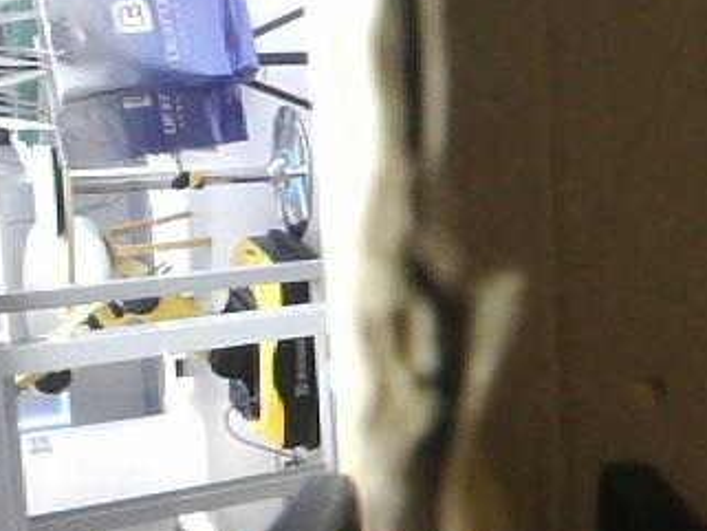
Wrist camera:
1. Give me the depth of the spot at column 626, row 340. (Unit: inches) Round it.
4
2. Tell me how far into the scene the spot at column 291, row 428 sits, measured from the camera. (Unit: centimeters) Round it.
481
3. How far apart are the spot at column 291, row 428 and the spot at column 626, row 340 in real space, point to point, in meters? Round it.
4.76
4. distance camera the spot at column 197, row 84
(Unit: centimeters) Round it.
328
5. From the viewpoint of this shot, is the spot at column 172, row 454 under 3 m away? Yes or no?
No.
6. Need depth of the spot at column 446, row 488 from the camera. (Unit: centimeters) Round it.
11
